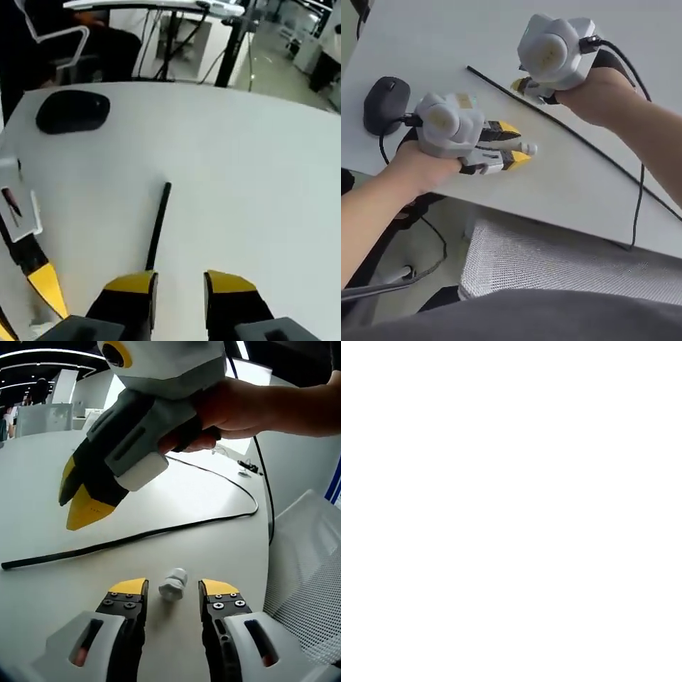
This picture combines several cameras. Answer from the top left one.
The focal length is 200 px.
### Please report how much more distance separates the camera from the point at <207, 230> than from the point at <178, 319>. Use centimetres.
5.1 centimeters

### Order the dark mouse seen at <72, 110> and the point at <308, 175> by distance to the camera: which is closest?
The dark mouse seen at <72, 110>

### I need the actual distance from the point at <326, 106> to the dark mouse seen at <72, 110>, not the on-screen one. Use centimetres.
317.0 centimeters

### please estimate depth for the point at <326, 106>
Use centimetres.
217.5 centimeters

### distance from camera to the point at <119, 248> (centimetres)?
16.2 centimeters

